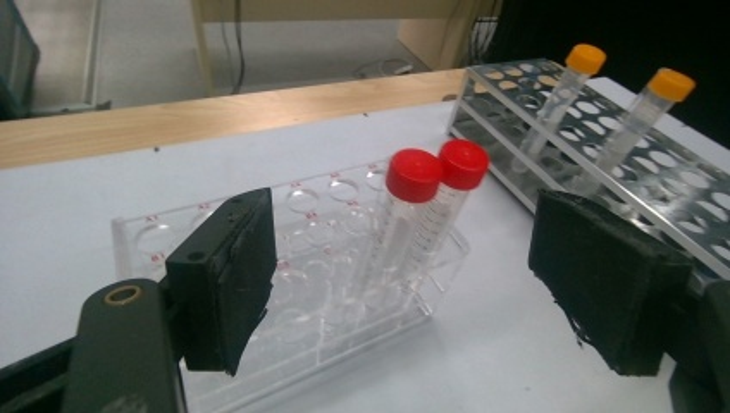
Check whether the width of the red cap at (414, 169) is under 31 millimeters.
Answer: yes
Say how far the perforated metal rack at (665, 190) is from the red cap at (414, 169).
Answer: 206 millimeters
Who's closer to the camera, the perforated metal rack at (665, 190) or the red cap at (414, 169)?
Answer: the red cap
